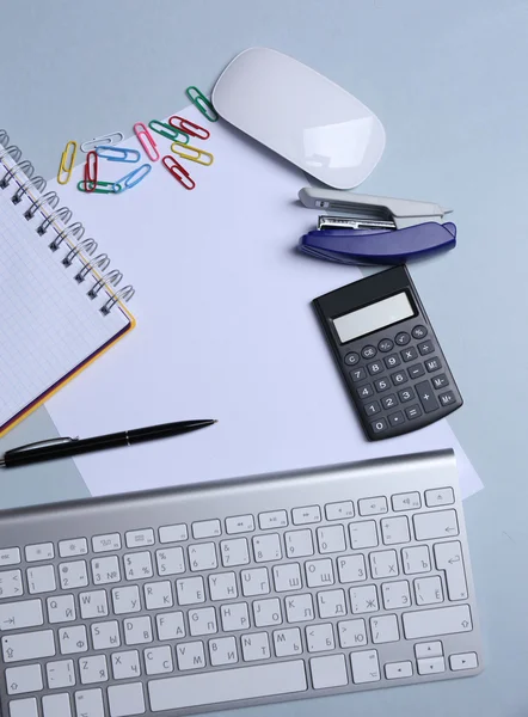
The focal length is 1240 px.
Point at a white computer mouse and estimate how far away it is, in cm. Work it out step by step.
Location: (300, 116)
Edges: (225, 69), (376, 163)
Size in the image = √((376 - 225)² + (163 - 69)²) = 178 px
Actual size ≈ 10.9 cm
Distance = focal length · actual size / size in the image = 1240 · 10.9 / 178 = 75.9 cm
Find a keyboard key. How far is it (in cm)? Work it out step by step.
Location: (227, 685)
Edges: (149, 697), (305, 674)
Size in the image = √((305 - 149)² + (697 - 674)²) = 158 px
Actual size ≈ 9.1 cm
Distance = focal length · actual size / size in the image = 1240 · 9.1 / 158 = 71.4 cm
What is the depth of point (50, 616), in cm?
71.5
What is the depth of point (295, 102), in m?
0.755
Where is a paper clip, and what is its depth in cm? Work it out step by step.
Location: (67, 163)
Edges: (61, 183), (72, 140)
Size in the image = √((72 - 61)² + (183 - 140)²) = 44 px
Actual size ≈ 2.7 cm
Distance = focal length · actual size / size in the image = 1240 · 2.7 / 44 = 76.1 cm
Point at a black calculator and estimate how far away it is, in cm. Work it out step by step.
Location: (388, 354)
Edges: (356, 281), (419, 427)
Size in the image = √((419 - 356)² + (427 - 281)²) = 159 px
Actual size ≈ 9.7 cm
Distance = focal length · actual size / size in the image = 1240 · 9.7 / 159 = 75.6 cm
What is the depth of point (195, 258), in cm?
76.3
